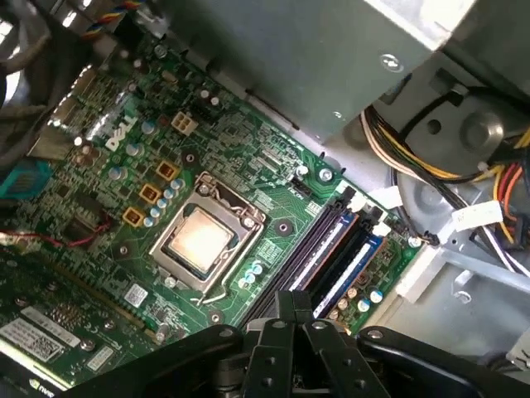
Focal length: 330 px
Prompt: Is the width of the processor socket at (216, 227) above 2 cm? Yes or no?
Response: yes

